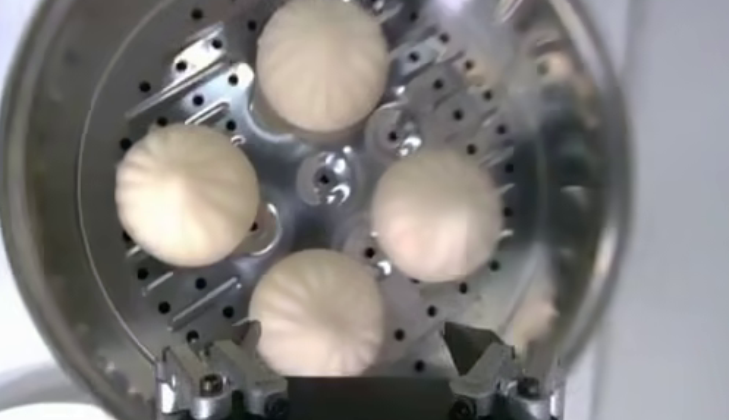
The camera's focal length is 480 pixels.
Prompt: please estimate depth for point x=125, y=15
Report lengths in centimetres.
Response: 25.4 cm.

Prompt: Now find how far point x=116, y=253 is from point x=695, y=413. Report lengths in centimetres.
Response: roughly 42.6 cm

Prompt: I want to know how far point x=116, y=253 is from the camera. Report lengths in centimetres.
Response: About 26.2 cm.

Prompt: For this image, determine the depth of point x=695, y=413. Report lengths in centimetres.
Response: Roughly 37.5 cm.

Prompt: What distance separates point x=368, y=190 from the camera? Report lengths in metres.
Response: Close to 0.293 m.

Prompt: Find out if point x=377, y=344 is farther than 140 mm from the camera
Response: yes

